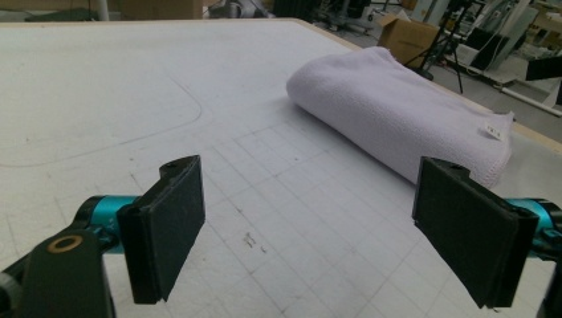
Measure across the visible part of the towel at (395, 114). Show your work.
Actual span ~ 17.4 cm
Edge pixels: (302, 67), (502, 168)
Apparent span = sqrt((502 - 302)**2 + (168 - 67)**2) = 224 px
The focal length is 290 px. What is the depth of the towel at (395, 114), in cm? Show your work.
Depth = focal length * actual span / apparent span = 290 * 17.4 / 224 = 22.5 cm
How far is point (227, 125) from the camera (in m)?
0.241
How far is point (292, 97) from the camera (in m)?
0.270
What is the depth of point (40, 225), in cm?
14.1
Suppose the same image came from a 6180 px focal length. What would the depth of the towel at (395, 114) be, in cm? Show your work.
Depth = focal length * actual span / apparent span = 6180 * 17.4 / 224 = 480.1 cm
